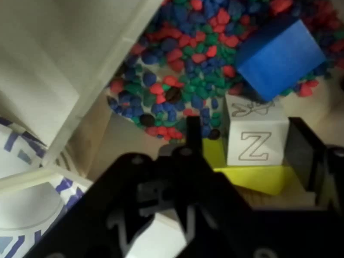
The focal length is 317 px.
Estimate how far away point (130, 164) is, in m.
0.114
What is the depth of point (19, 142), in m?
0.190
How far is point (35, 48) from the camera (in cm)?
17.3
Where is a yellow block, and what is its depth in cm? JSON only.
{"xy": [258, 178], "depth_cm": 17.1}
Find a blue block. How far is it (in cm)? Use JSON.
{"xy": [281, 59], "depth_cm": 15.2}
